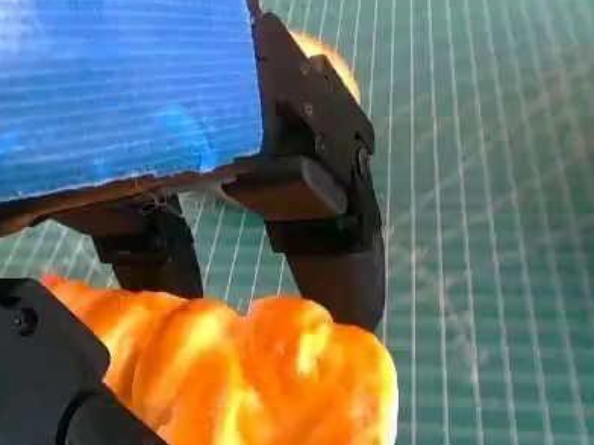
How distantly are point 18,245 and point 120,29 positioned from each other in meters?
0.205

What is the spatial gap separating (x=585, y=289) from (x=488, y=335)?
0.039 m

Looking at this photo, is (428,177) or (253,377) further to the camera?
(428,177)

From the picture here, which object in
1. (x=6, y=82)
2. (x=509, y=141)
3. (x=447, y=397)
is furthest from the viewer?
(x=509, y=141)

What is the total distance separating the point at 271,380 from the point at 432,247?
0.117 metres

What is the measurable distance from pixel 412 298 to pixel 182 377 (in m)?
0.110

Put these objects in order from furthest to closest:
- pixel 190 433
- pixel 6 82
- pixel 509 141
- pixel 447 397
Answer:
1. pixel 509 141
2. pixel 447 397
3. pixel 190 433
4. pixel 6 82

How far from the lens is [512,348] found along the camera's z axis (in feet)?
0.639

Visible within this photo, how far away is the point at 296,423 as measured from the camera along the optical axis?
12.3 centimetres

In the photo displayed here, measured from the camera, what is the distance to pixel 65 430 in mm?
81

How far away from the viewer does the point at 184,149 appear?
0.076m

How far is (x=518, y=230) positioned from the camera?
22.7 centimetres

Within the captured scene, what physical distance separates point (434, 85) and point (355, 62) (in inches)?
1.69

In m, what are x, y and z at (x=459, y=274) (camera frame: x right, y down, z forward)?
(0.058, 0.019, 0.216)

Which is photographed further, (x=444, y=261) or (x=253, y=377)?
(x=444, y=261)

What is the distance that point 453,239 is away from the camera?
22.7cm

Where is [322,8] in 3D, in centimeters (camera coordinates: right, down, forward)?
(1.4, -12.2, 35.0)

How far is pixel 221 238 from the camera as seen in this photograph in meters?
0.237

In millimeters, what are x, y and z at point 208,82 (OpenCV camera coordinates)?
(-12, -18, 79)

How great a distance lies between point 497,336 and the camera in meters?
0.198

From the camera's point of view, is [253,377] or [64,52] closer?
[64,52]

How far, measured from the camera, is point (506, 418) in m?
0.179

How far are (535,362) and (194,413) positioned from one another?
120 millimetres
